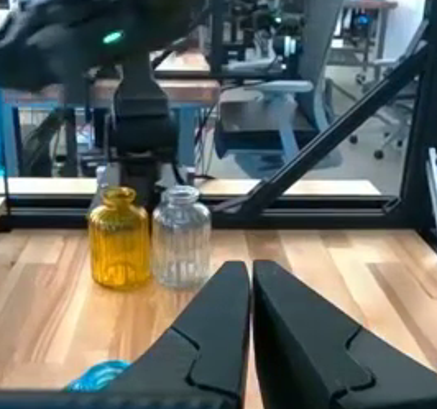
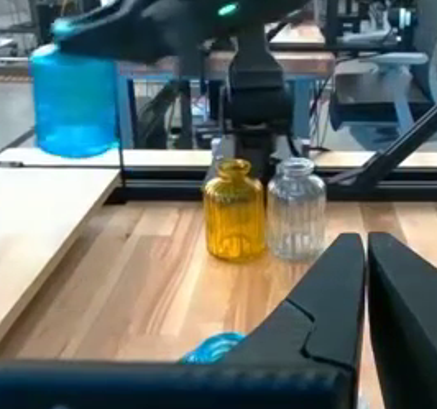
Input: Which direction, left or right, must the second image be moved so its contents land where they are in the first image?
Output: left
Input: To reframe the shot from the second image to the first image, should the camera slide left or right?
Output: right
